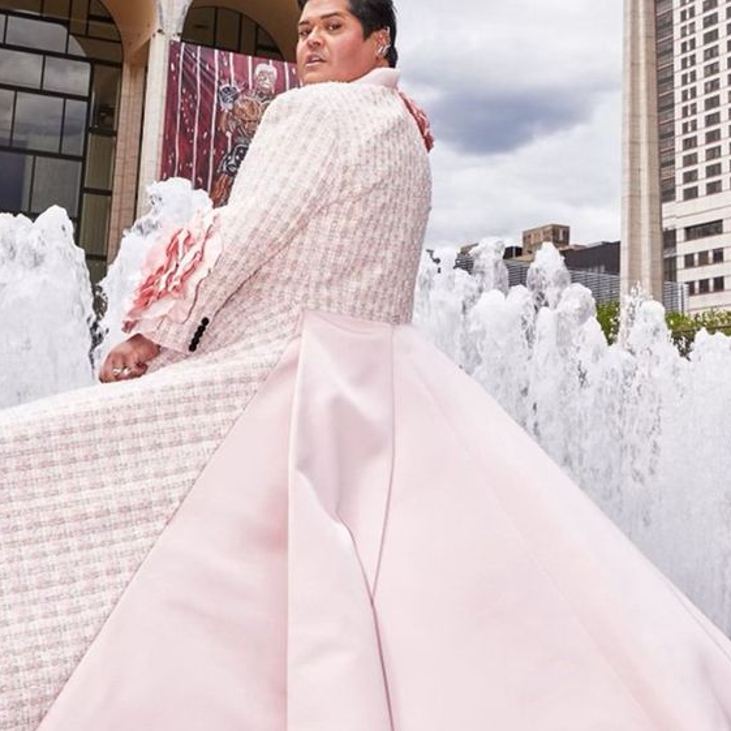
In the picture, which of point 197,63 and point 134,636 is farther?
point 197,63

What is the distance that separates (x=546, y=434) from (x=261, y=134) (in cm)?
909

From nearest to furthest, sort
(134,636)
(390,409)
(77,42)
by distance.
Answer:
1. (134,636)
2. (390,409)
3. (77,42)

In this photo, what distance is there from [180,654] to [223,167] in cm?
2130

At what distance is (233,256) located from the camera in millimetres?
1449

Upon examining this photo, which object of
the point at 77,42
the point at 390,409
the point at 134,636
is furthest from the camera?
the point at 77,42

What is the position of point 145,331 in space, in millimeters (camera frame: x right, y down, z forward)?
(-324, -50, 1449)

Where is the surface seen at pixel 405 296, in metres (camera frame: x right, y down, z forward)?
(0.06, -0.11, 1.59)

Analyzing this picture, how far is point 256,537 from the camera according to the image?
125cm

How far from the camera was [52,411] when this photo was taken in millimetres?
1273

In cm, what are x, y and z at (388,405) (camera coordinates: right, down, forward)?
(3, 6, 144)

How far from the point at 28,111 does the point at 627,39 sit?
45.1 ft

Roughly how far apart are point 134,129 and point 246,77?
3.09m

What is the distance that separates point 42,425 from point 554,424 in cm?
972

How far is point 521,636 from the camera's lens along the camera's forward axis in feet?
3.96

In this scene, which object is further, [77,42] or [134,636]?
[77,42]

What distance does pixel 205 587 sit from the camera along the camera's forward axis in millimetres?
1194

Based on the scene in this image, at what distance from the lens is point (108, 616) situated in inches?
45.4

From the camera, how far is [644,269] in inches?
765

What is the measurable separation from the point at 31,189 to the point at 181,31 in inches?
201

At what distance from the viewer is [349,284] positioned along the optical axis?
1511 millimetres

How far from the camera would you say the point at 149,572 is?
1.19 meters

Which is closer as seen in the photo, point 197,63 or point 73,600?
point 73,600
